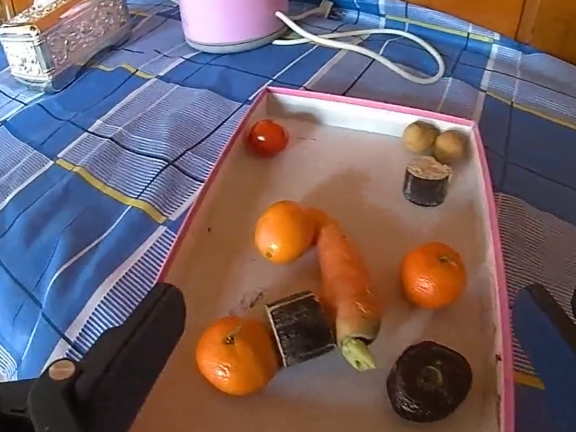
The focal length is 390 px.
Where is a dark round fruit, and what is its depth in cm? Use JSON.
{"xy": [431, 378], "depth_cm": 16.9}
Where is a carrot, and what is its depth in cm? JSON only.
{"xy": [349, 300], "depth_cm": 18.9}
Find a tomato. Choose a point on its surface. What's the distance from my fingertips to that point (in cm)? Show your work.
Where the fingertips would meet: at (347, 272), depth: about 13.1 cm
Tomato: at (267, 138), depth: about 29.7 cm
Ahead = object depth - fingertip depth = 29.7 - 13.1 = 16.6 cm
Right of the fingertips: about -6.1 cm
Down from the fingertips: about -5.9 cm
Straight-line distance = sqrt(ahead^2 + right^2 + down^2) = sqrt(16.6^2 + (-6.1)^2 + (-5.9)^2) = 18.6 cm
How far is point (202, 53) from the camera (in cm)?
45.5
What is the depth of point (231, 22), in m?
0.430
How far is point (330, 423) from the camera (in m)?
0.167
